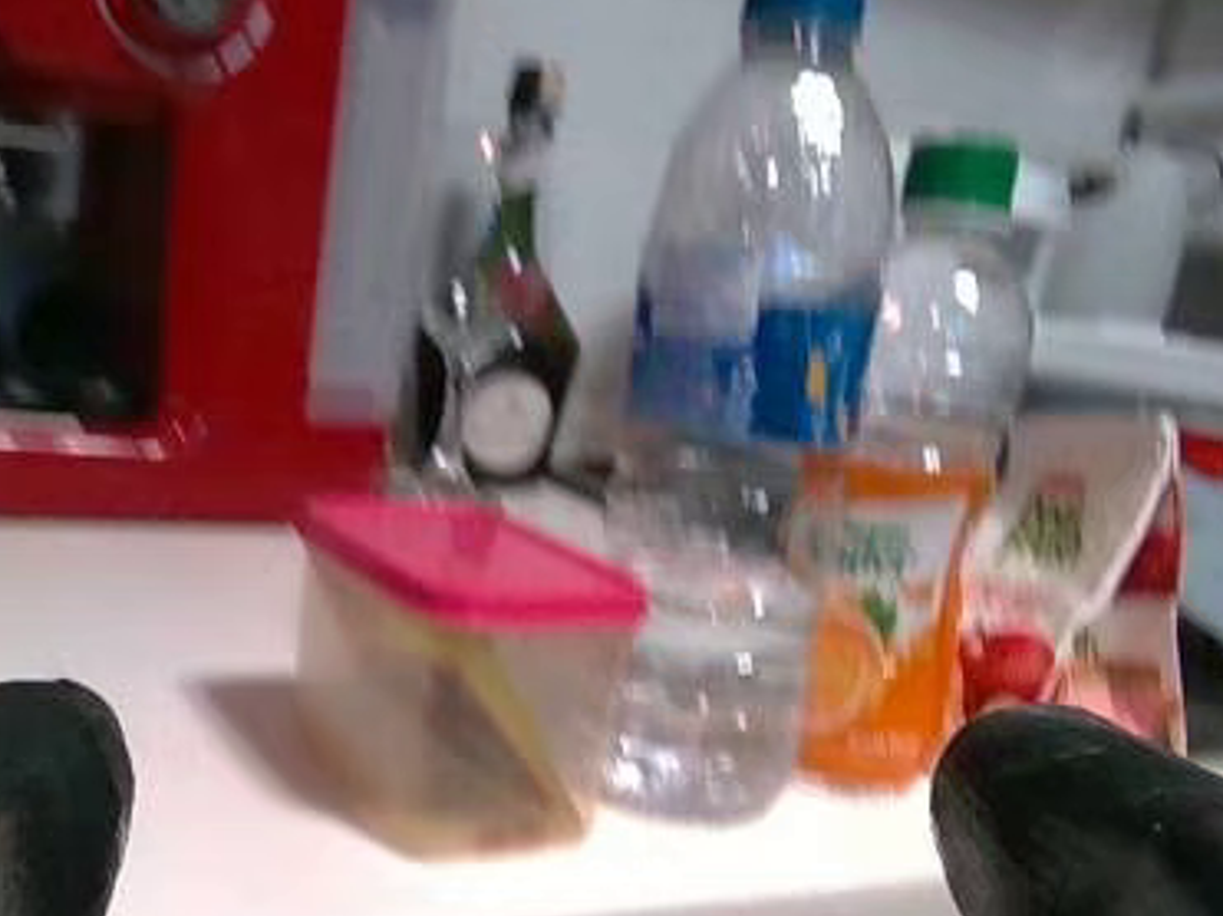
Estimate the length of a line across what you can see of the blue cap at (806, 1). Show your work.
True size ~ 3.0 cm
Opposite edges: (746, 1), (865, 1)
Size in pixels = 865 - 746 = 119 px
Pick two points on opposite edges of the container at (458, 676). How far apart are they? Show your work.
True size ~ 8.0 cm
Opposite edges: (301, 673), (618, 680)
Size in pixels = sqrt((618 - 301)**2 + (680 - 673)**2) = 317 px
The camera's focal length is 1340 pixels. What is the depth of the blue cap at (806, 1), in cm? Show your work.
Distance from the camera = focal length * true size / size in pixels = 1340 * 3.0 / 119 = 33.8 cm
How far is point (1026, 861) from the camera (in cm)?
8.9
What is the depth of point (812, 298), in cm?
34.2
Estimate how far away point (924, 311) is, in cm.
37.6
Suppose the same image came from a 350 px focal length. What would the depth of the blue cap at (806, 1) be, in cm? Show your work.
Distance from the camera = focal length * true size / size in pixels = 350 * 3.0 / 119 = 8.8 cm
